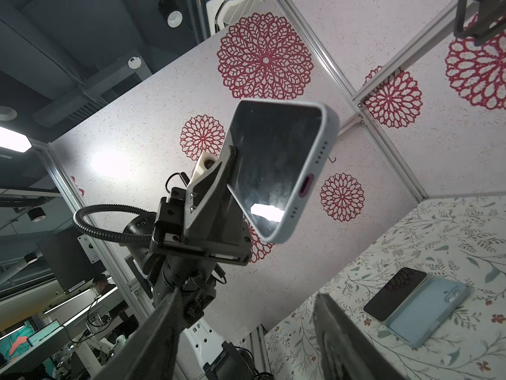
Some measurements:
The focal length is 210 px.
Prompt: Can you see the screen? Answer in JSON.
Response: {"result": true}

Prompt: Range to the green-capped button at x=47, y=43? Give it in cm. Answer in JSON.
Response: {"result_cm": null}

